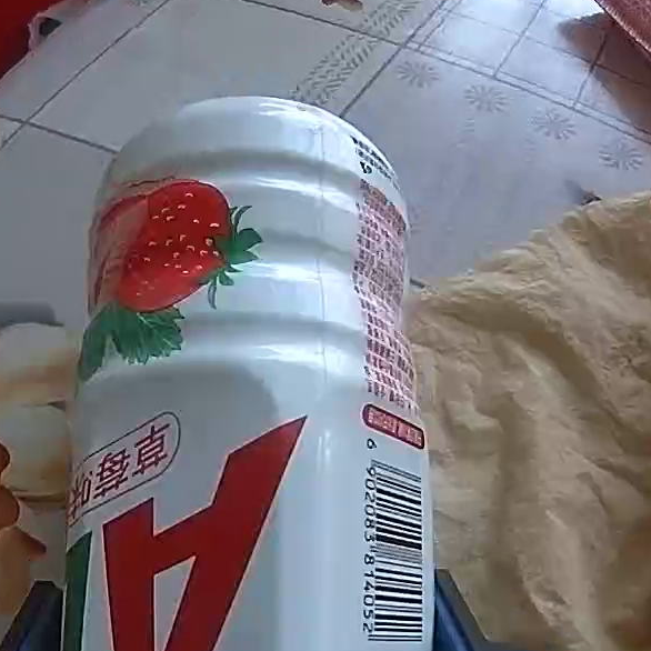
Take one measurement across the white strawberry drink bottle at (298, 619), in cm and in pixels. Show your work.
True size ~ 5.0 cm
Endpoints: (65, 611), (430, 624)
Size in pixels = sqrt((430 - 65)**2 + (624 - 611)**2) = 365 px
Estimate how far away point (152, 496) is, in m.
0.087
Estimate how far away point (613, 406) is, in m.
0.150
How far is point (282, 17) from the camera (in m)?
0.229
